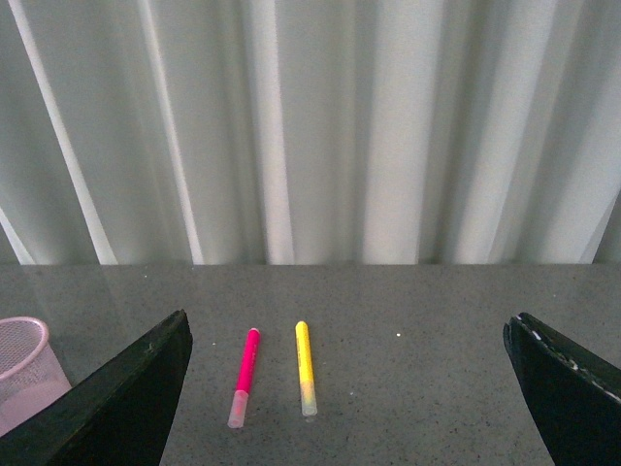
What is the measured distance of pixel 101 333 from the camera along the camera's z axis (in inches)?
20.34

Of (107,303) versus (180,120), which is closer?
(180,120)

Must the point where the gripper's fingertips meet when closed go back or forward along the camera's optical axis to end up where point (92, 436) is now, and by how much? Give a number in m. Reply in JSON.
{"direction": "back", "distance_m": 0.037}

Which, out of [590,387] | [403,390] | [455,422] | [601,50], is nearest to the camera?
[590,387]

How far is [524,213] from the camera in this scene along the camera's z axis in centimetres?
66.3

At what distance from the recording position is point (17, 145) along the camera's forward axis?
0.575 meters

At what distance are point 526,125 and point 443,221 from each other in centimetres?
20.4

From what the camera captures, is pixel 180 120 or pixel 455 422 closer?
pixel 455 422

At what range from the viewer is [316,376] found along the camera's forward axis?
17.52 inches

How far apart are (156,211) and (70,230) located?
164mm

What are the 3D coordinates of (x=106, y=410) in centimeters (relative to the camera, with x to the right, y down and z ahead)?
(-3.5, 3.0, 6.6)

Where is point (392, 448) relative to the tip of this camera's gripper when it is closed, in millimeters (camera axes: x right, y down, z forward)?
(70, 179, 267)

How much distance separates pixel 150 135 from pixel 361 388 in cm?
48.4

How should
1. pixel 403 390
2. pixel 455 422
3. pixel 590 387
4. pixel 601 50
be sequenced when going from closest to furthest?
pixel 590 387 → pixel 455 422 → pixel 403 390 → pixel 601 50

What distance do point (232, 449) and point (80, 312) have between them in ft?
1.103

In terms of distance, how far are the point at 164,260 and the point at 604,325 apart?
702mm

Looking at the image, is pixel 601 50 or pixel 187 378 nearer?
pixel 187 378

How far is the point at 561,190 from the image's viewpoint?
0.611 meters

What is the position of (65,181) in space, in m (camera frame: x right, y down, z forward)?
(-0.399, -0.092, 0.622)

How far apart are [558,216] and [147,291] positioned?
671 millimetres

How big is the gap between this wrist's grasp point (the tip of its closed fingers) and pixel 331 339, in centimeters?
41.2

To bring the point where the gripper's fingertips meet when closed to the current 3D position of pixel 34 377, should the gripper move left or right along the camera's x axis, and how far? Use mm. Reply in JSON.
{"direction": "left", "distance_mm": 253}

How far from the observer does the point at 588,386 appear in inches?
2.84

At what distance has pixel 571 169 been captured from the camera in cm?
58.6

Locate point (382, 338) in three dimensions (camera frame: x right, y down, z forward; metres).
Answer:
(0.092, 0.130, 0.498)

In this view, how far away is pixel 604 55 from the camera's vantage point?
0.510 m

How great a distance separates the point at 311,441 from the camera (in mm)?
375
